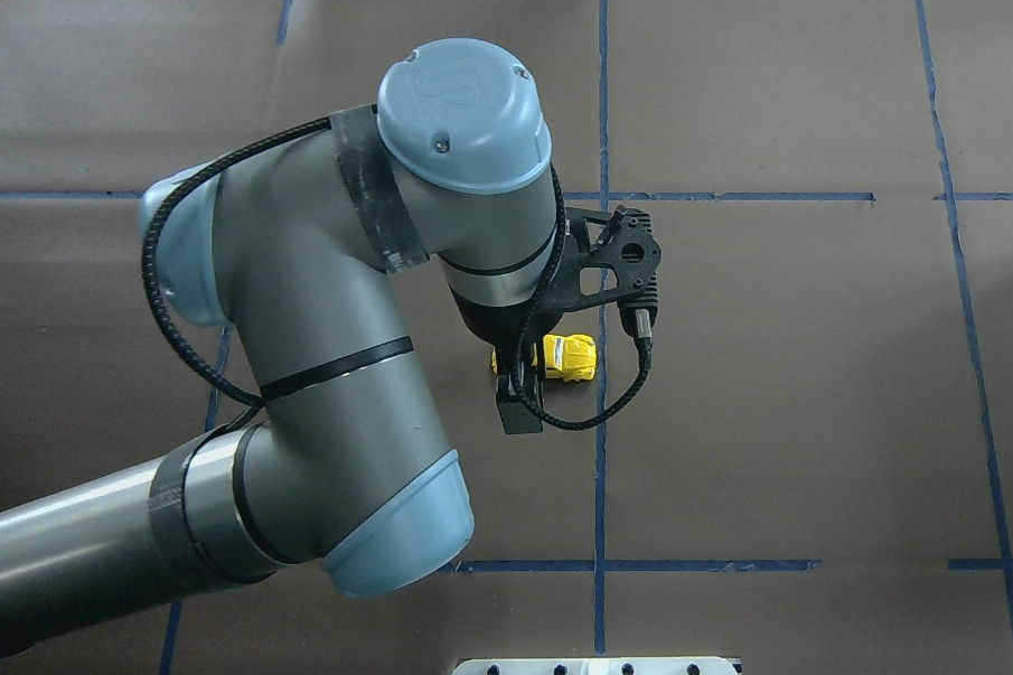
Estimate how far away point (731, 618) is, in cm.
74.0
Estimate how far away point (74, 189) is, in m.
0.894
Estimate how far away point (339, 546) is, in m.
0.360
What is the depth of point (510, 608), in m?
0.741
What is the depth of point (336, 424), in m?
0.357
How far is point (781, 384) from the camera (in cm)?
82.1
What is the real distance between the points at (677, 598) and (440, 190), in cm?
52.6
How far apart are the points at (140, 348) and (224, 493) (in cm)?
55.9
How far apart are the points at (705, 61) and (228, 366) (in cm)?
65.0
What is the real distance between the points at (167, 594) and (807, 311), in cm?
64.3
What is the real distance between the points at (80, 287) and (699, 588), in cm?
73.2
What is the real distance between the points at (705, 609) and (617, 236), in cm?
42.4
